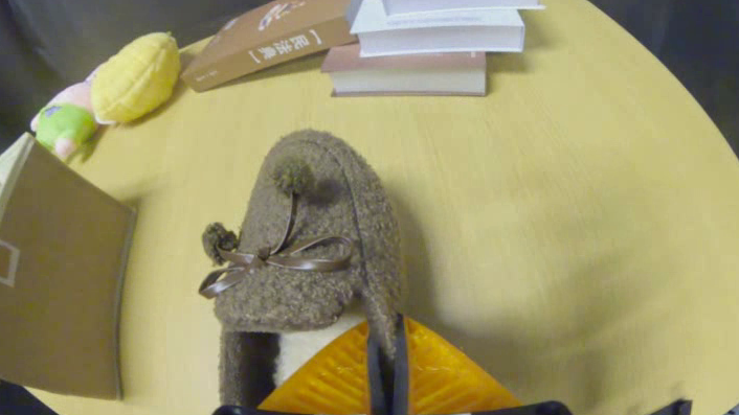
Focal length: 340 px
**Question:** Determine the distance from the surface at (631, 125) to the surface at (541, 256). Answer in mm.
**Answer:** 172 millimetres

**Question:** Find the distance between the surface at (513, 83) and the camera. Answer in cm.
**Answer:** 29.1 centimetres

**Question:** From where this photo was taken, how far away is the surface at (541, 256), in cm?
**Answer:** 21.4 centimetres

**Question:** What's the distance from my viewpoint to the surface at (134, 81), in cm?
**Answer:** 37.2 centimetres

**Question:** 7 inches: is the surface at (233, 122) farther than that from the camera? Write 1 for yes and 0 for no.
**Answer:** 1

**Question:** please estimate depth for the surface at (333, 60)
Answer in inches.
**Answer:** 12.8 inches

